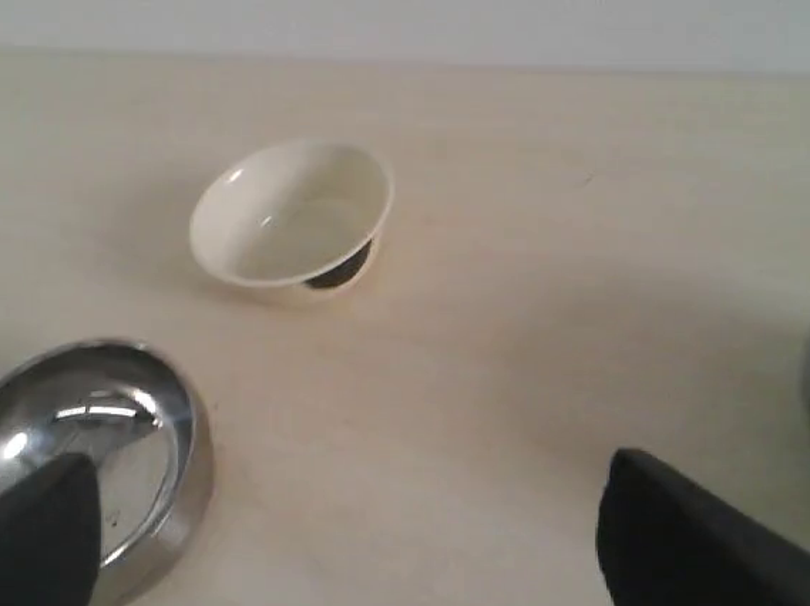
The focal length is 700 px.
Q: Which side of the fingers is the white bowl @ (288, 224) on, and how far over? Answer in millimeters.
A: 40mm left
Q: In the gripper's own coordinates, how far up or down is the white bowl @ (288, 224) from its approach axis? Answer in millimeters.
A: 37mm down
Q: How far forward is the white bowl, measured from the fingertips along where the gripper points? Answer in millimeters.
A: 365mm
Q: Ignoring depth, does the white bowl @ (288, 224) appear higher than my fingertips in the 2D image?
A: yes
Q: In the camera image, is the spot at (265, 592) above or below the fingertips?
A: below
